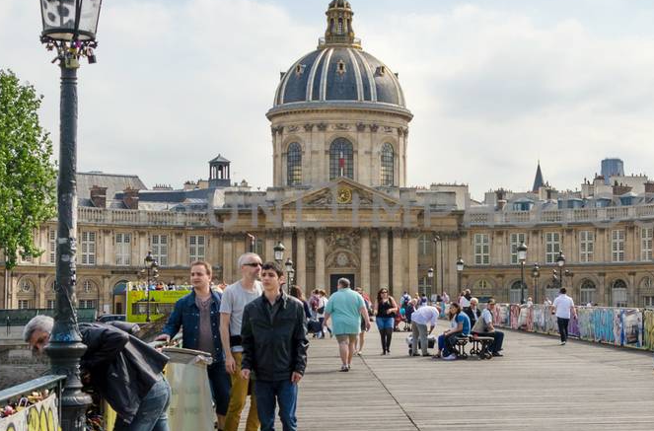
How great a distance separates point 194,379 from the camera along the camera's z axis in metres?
11.8

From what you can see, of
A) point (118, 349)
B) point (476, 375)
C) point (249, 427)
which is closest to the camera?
point (118, 349)

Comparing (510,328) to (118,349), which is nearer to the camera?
(118,349)

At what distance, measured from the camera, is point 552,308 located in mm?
45092

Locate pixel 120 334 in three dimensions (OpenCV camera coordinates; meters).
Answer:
(-1.31, 0.76, 7.93)

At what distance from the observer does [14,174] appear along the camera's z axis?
174ft

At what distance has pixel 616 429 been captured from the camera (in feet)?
47.3

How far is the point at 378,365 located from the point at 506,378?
4540 mm

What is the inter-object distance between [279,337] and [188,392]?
1636 mm

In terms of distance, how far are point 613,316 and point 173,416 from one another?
25.8 meters

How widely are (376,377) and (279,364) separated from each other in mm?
12416

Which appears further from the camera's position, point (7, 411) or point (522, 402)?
point (522, 402)

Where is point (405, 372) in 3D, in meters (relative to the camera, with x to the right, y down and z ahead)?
(1.59, 3.15, 24.32)

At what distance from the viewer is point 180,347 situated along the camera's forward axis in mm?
12181

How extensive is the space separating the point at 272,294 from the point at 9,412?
4887 millimetres

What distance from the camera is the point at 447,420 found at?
51.1 ft

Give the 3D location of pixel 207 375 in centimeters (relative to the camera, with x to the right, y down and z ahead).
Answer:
(-116, 157, 1206)

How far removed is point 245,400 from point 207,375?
38.0 inches

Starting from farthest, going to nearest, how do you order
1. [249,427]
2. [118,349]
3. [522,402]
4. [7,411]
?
[522,402] > [249,427] > [118,349] > [7,411]

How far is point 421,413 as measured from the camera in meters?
16.5

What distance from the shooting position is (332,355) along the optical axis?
2994 cm

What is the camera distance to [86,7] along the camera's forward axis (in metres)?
8.50

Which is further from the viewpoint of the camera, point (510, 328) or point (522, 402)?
point (510, 328)
